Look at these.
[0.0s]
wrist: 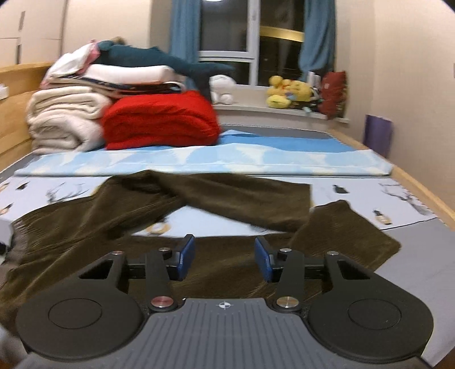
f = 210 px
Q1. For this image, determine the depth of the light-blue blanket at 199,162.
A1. 0.804 m

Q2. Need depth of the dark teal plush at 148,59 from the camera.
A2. 0.908 m

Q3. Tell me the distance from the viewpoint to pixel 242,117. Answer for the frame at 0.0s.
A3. 1.384 m

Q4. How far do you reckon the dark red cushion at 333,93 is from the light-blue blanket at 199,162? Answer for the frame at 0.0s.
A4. 1.152 m

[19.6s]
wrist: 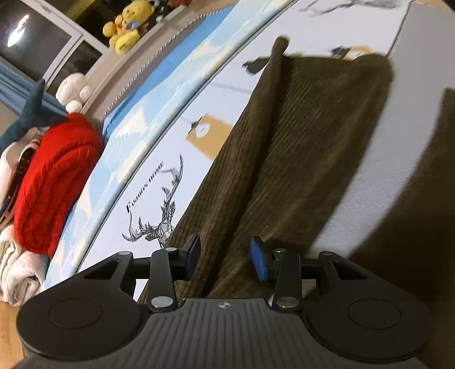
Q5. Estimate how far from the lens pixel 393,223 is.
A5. 0.132 m

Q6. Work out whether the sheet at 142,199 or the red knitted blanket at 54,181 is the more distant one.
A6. the red knitted blanket

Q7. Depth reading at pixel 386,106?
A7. 0.171 m

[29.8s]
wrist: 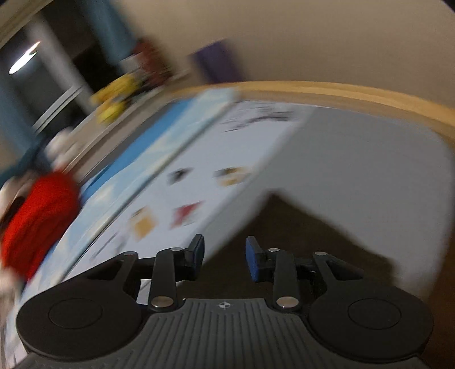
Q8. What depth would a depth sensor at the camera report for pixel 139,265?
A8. 0.084 m

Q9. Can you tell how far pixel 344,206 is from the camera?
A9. 0.304 m

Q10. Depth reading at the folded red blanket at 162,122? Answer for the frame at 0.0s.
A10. 0.850 m

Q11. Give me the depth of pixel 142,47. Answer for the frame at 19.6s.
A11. 0.884 m

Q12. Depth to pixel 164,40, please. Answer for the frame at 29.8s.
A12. 1.094 m

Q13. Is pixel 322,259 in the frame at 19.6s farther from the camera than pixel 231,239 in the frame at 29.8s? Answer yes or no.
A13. no

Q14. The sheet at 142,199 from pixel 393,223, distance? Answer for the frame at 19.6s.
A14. 0.382 m

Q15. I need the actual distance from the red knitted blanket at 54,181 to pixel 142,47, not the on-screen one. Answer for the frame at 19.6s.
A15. 0.823 m

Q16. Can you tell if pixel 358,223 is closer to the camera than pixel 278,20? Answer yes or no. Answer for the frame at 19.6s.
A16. yes

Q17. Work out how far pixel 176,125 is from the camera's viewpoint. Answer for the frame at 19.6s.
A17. 0.417 m

